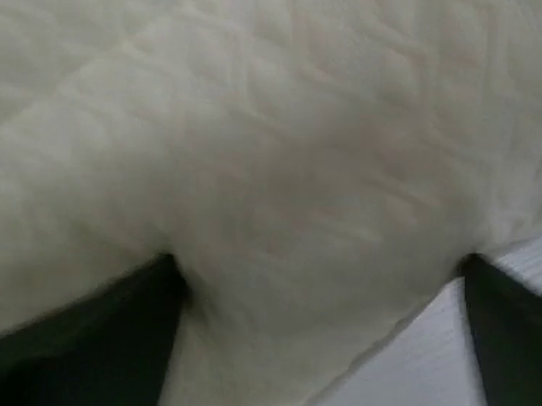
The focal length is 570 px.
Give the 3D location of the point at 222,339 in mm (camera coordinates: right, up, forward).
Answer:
(-12, -36, 152)

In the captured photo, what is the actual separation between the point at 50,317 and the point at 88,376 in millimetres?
14

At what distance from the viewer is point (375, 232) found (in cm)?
13.1

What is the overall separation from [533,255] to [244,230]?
120mm

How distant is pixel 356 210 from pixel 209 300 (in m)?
0.04

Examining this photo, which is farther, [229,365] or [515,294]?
[229,365]

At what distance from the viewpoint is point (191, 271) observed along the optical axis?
146 millimetres

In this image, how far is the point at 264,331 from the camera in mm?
147

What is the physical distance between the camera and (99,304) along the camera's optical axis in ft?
0.36

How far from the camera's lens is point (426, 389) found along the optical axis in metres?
0.21

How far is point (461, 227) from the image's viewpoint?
129 millimetres

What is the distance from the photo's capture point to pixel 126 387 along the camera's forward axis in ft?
0.37

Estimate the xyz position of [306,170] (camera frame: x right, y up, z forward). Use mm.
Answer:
(8, 7, 131)

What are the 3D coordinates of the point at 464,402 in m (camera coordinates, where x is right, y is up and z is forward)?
(0.074, -0.077, 0.212)

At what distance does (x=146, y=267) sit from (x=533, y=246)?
0.14 meters

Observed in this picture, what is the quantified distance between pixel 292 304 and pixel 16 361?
70mm

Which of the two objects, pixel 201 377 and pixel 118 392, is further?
pixel 201 377

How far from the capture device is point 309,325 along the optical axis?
0.14 metres

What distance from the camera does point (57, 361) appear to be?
8.8cm

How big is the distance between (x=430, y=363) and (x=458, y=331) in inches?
0.64
